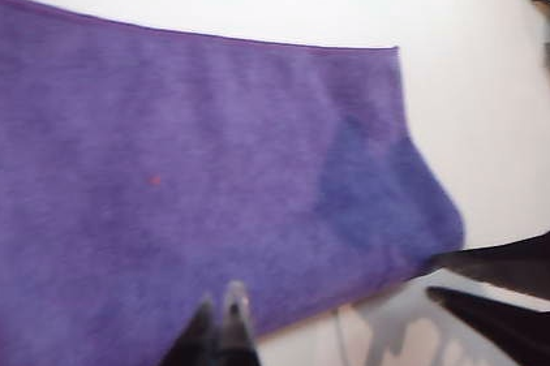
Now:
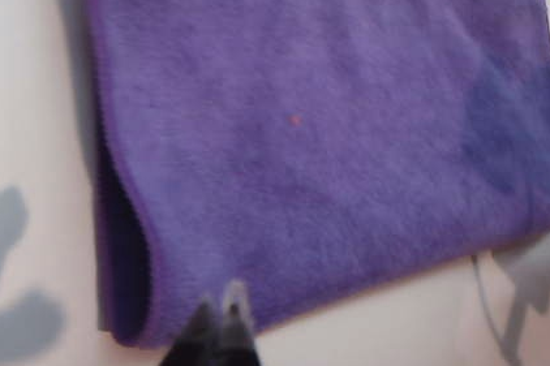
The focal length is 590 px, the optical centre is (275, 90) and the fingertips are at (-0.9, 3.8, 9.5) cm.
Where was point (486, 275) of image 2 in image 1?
[346, 326]
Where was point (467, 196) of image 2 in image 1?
[316, 250]
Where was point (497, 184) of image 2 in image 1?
[345, 237]
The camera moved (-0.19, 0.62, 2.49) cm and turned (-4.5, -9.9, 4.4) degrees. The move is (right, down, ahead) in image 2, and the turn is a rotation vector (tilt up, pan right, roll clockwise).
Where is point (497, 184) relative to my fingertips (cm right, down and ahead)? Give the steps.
Match in image 1: (345, 237)
Lens distortion: too large to triangulate
Estimated depth ≈ 31.9 cm
Right of the camera = (x - centre x) * depth / focal length = (497 - 275) * 31.9 / 590 = 12.0 cm
Down from the camera = (y - centre y) * depth / focal length = (184 - 90) * 31.9 / 590 = 5.1 cm
From the fingertips = (right, down, depth) - fingertips = (12.0, 5.1, 31.9) - (-0.9, 3.8, 9.5) = (12.9, 1.3, 22.4) cm
Between the fingers? no
